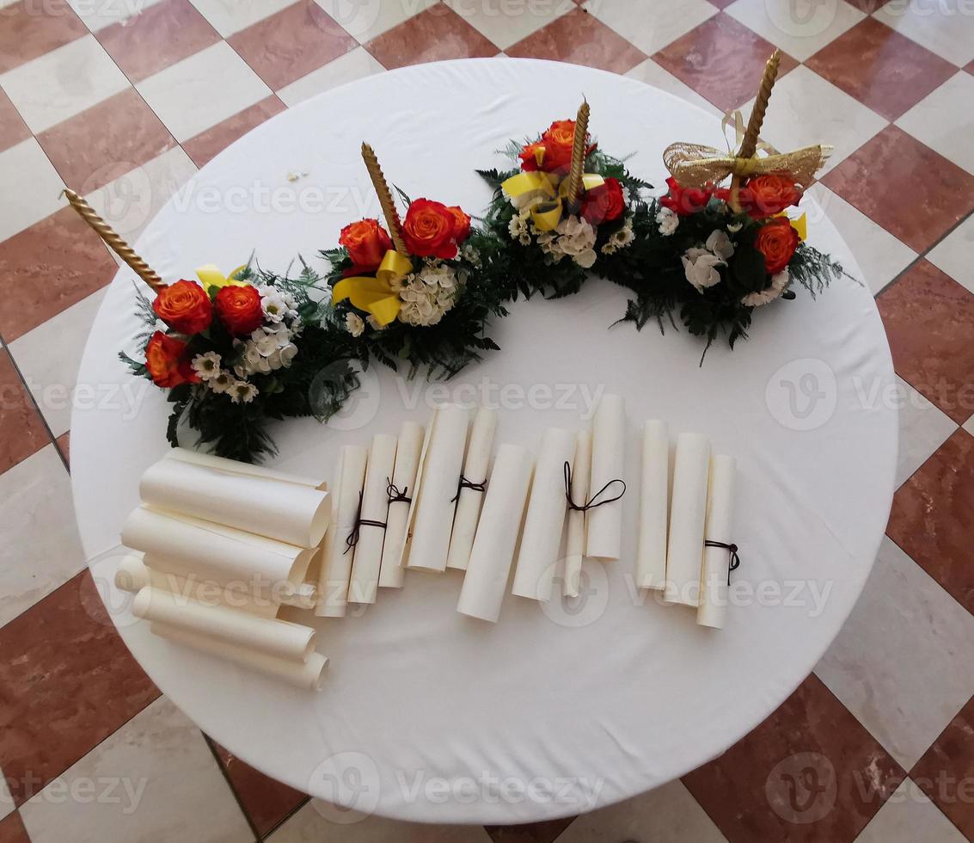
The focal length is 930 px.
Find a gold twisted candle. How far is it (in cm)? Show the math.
Location: (756, 122)
Opposite edges: (731, 206), (777, 50)
Apparent size = √((777 - 731)² + (206 - 50)²) = 163 px
True size ≈ 22.6 cm
Distance from the camera = focal length · true size / apparent size = 930 · 22.6 / 163 = 128.9 cm
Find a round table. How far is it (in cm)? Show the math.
Location: (550, 368)
Opposite edges: (253, 134), (732, 742)
Apparent size = √((732 - 253)² + (742 - 134)²) = 774 px
True size ≈ 111.9 cm
Distance from the camera = focal length · true size / apparent size = 930 · 111.9 / 774 = 134.5 cm
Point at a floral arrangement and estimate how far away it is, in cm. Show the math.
Location: (241, 354)
Opposite edges: (137, 337), (357, 378)
Apparent size = √((357 - 137)² + (378 - 337)²) = 224 px
True size ≈ 32.8 cm
Distance from the camera = focal length · true size / apparent size = 930 · 32.8 / 224 = 136.2 cm
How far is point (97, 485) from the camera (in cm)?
137.3
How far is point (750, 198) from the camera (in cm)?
136.4
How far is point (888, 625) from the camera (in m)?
1.77
